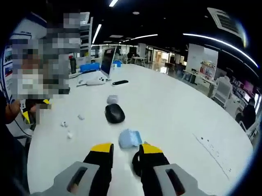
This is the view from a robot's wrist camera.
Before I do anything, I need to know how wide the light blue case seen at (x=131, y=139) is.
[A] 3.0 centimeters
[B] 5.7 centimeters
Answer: B
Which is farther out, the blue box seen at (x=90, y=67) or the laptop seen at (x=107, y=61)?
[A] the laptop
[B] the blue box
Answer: B
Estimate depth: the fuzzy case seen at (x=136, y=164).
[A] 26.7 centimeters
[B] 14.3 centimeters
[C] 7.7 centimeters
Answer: B
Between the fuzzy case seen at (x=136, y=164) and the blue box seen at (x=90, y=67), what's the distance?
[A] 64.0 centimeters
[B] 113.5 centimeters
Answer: B
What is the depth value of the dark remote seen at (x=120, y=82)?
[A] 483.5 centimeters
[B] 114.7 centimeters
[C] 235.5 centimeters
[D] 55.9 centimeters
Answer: D
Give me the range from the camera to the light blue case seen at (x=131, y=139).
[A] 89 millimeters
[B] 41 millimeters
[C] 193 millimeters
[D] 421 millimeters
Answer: C
